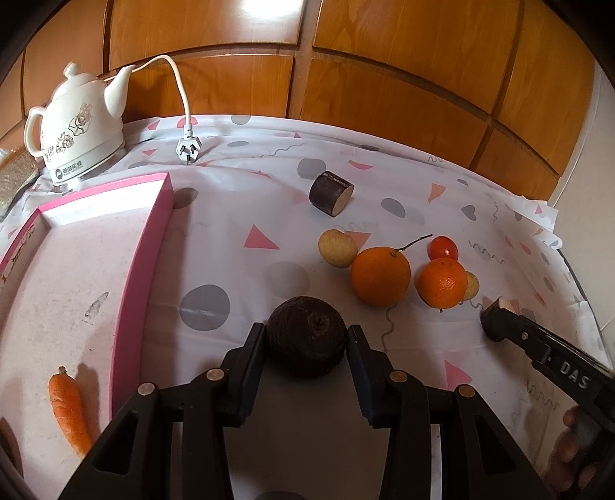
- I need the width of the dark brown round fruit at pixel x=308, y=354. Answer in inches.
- 1.6 inches
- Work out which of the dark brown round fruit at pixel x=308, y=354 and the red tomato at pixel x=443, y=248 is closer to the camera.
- the dark brown round fruit
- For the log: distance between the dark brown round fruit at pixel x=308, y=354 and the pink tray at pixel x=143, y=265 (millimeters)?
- 103 millimeters
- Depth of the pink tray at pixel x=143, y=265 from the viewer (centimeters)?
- 11.3 centimeters
